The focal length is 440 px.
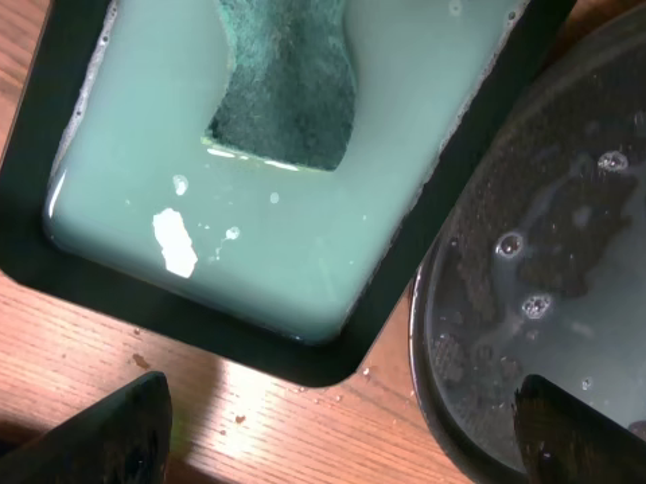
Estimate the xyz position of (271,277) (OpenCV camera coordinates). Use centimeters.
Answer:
(-2.9, 2.0, 25.1)

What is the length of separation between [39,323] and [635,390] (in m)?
0.398

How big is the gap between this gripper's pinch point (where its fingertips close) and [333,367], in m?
0.156

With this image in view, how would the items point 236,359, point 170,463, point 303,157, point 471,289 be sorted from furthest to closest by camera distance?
point 170,463, point 471,289, point 236,359, point 303,157

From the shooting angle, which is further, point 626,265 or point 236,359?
point 626,265

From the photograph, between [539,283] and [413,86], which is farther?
[539,283]

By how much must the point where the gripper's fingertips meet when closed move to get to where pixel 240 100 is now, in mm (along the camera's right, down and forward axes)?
(-40, -97, 103)

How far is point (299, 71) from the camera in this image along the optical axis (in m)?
0.194

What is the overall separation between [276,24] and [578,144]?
178 mm

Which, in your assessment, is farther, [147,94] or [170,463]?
[170,463]

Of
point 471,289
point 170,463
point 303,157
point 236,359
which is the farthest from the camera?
point 170,463

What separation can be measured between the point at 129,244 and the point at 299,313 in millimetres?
101

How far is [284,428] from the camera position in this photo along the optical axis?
296mm

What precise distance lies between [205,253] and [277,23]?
4.86 inches

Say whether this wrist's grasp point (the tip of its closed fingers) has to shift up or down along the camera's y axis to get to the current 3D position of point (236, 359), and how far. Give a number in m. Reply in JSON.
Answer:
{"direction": "down", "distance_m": 0.027}

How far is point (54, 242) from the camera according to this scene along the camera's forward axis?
23.3cm

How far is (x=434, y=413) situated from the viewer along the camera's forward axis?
0.929 feet

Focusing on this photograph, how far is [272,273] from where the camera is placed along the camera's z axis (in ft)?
0.823

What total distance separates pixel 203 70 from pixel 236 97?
0.030 m

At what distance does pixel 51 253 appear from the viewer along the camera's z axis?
227 millimetres

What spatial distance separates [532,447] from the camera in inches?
3.38

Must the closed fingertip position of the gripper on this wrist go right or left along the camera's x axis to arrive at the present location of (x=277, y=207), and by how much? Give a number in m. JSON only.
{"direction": "left", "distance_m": 0.028}

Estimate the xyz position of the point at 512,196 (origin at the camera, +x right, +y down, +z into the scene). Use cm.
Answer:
(11.0, -2.6, 24.8)

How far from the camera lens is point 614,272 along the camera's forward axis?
27.1cm

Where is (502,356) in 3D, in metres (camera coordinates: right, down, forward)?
(0.120, 0.077, 0.285)

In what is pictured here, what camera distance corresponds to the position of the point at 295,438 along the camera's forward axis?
0.983 ft

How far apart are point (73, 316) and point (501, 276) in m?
0.255
